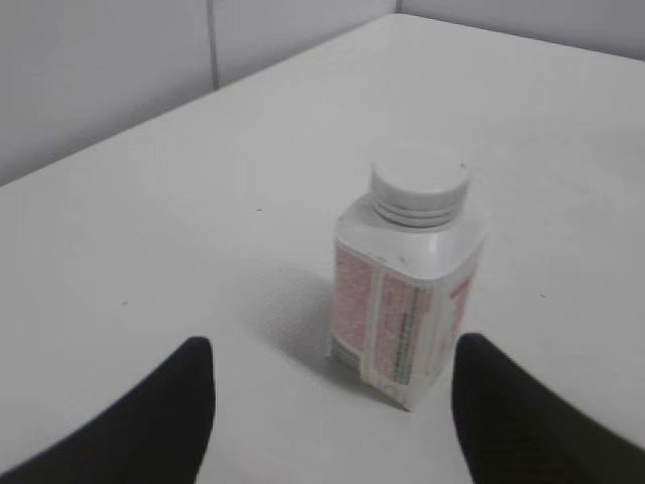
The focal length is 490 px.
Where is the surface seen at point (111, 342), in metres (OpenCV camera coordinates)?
(-0.132, 0.070, 0.307)

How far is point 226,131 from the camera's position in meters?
0.502

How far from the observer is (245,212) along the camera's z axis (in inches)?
15.96

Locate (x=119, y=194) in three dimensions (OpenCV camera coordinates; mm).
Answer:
(-172, -28, 415)

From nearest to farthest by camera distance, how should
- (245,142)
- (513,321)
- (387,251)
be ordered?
(387,251), (513,321), (245,142)

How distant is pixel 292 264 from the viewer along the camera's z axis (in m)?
0.363

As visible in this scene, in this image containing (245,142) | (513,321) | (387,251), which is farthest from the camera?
(245,142)

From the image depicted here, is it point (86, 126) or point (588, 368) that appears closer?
point (588, 368)

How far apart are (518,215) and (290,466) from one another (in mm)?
273

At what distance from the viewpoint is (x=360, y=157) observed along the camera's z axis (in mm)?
482

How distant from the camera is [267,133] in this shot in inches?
19.83

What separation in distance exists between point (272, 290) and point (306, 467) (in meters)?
0.121

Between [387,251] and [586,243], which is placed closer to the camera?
[387,251]

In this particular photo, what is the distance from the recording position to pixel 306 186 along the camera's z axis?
439mm

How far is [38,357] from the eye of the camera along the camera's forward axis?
0.295 metres

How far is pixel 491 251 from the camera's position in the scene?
0.373m

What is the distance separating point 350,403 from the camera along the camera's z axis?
282mm

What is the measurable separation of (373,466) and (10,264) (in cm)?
27.7

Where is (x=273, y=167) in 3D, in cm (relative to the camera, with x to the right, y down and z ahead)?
(-4.8, -5.6, 45.7)

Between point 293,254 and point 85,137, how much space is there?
28.7 centimetres

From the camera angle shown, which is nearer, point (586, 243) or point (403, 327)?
point (403, 327)

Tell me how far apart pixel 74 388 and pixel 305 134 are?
31.6cm

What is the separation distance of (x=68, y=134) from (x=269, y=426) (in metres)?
0.379
